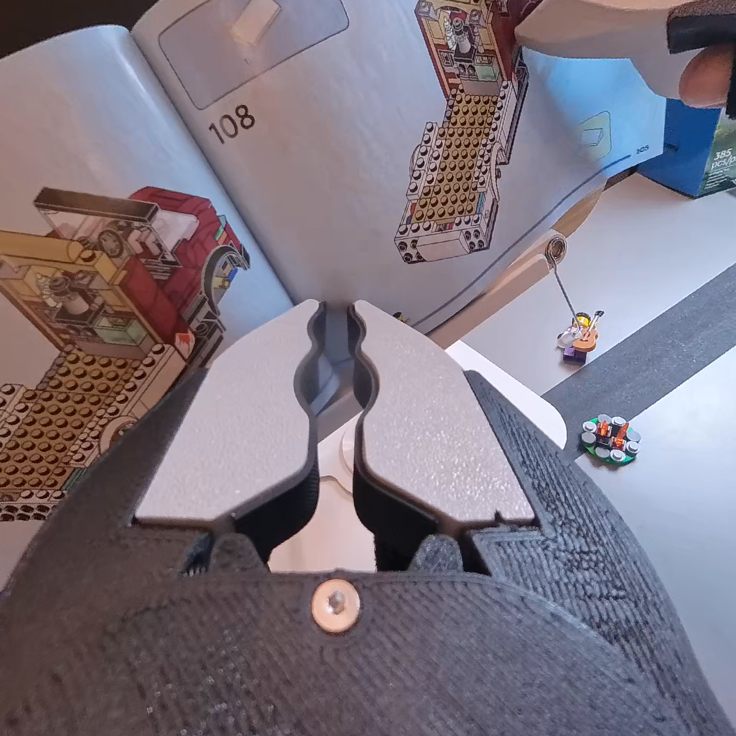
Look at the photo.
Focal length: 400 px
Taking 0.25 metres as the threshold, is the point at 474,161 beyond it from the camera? No.
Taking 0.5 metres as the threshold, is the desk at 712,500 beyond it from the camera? No.
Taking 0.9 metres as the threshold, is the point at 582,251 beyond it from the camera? No.
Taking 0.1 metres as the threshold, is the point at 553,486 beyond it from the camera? No.
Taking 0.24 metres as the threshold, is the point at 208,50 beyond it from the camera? No.
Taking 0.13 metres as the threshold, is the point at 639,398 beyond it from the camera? Yes.
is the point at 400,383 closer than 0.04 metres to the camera No.
